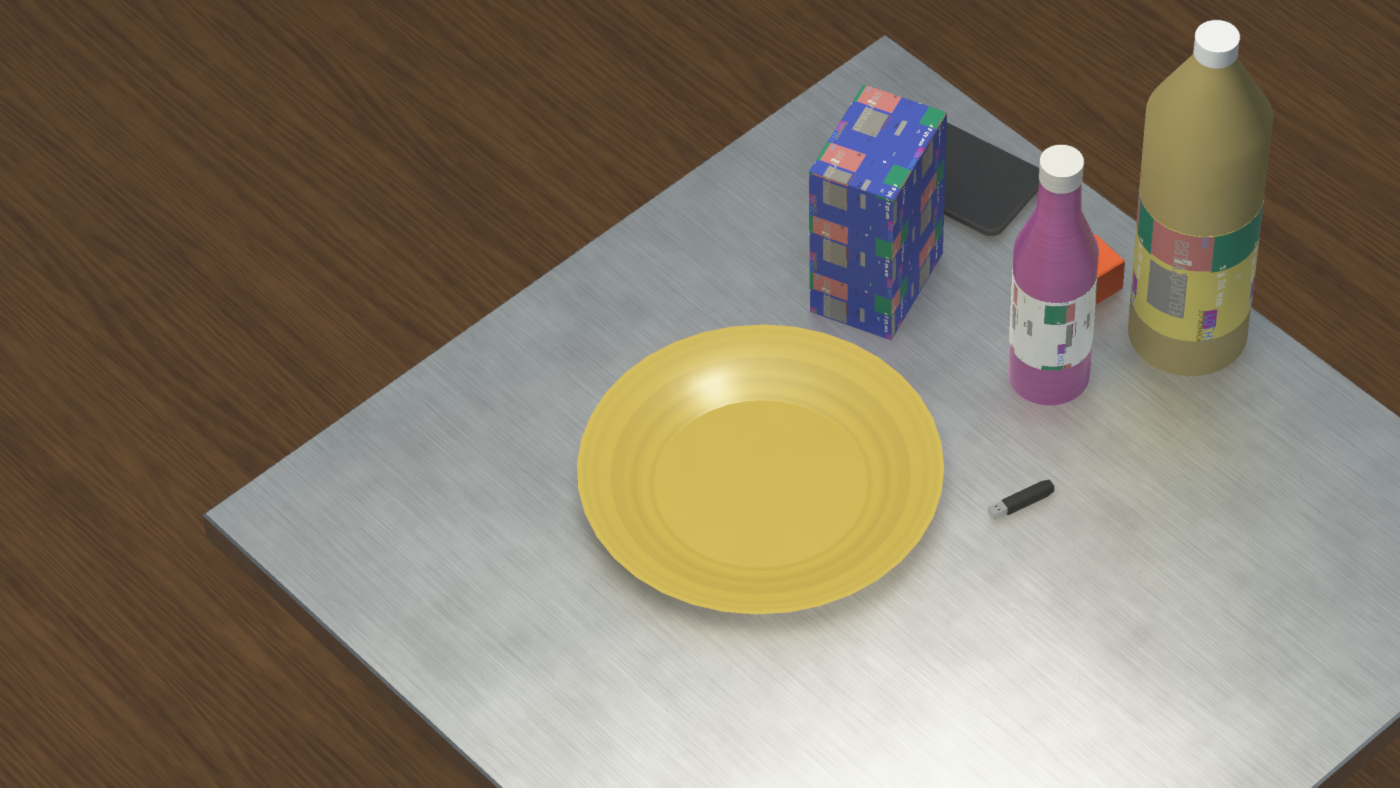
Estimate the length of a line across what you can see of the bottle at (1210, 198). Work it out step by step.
Actual size ≈ 8.6 cm
Edges: (1139, 191), (1262, 204)
Size in pixels = sqrt((1262 - 1139)^2 + (204 - 191)^2) = 124 px
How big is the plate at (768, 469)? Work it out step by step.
Actual size ≈ 26.1 cm
Edges: (577, 469), (943, 469)
Size in pixels = 943 - 577 = 366 px
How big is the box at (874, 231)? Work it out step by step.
Actual size ≈ 18.4 cm
Edges: (872, 333), (879, 90)
Size in pixels = sqrt((879 - 872)^2 + (333 - 90)^2) = 243 px
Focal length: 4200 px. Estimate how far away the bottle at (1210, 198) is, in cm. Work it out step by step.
Depth = focal length * actual size / size in pixels = 4200 * 8.6 / 124 = 291.3 cm
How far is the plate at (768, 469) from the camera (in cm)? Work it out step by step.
Depth = focal length * actual size / size in pixels = 4200 * 26.1 / 366 = 299.5 cm
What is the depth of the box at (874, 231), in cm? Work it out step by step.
Depth = focal length * actual size / size in pixels = 4200 * 18.4 / 243 = 318.0 cm
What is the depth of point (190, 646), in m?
4.075
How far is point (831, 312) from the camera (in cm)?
309.4
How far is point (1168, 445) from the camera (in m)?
3.019
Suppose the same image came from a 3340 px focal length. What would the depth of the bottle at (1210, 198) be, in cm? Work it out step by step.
Depth = focal length * actual size / size in pixels = 3340 * 8.6 / 124 = 231.6 cm
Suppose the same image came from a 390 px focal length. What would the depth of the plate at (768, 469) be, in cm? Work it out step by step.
Depth = focal length * actual size / size in pixels = 390 * 26.1 / 366 = 27.8 cm
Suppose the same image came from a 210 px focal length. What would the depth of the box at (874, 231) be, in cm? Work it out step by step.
Depth = focal length * actual size / size in pixels = 210 * 18.4 / 243 = 15.9 cm
